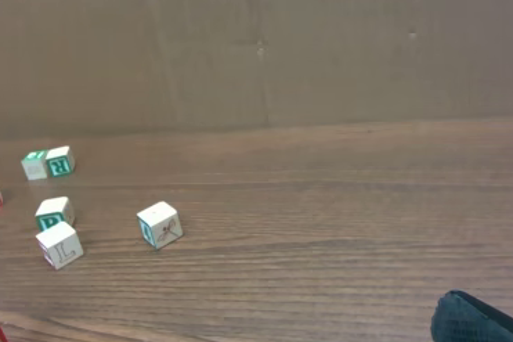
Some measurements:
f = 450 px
Input: In gripper-forward terms, how far away is the number cube near (56, 211) from the tips?
Output: approximately 33.2 centimeters
Input: Which direction, left or right, aligns the end effector with the number cube near (56, 211)?
Output: left
